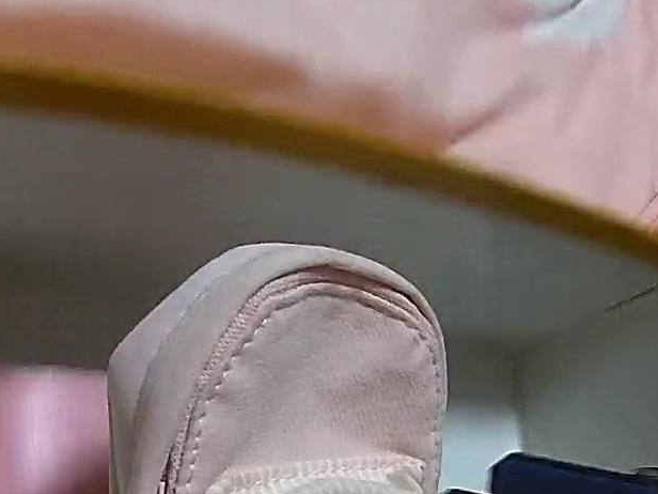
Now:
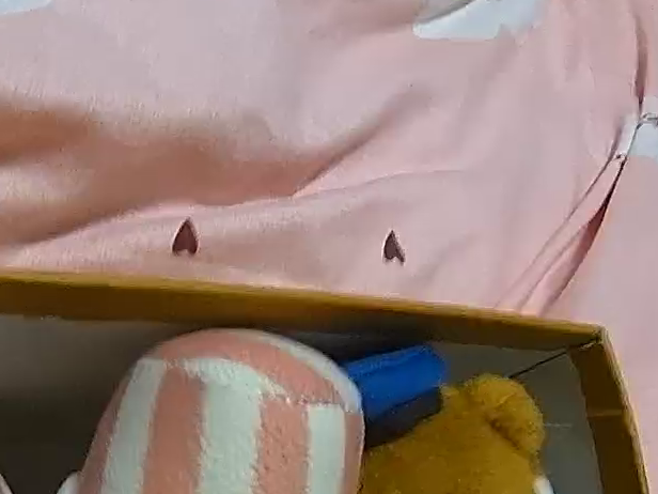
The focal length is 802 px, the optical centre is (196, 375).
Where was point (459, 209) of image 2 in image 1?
[565, 182]
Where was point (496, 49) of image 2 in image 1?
[588, 55]
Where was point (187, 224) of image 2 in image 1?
hidden
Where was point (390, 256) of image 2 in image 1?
hidden
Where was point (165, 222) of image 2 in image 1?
hidden
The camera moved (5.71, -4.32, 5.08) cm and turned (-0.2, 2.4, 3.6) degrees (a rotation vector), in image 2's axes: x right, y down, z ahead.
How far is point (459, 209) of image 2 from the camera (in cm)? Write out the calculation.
Same point in image 1: (565, 182)
Lens distortion: too large to triangulate
Estimated depth ≈ 37.2 cm
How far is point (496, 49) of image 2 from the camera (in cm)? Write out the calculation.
Same point in image 1: (588, 55)
Lens distortion: too large to triangulate
Estimated depth ≈ 47.9 cm
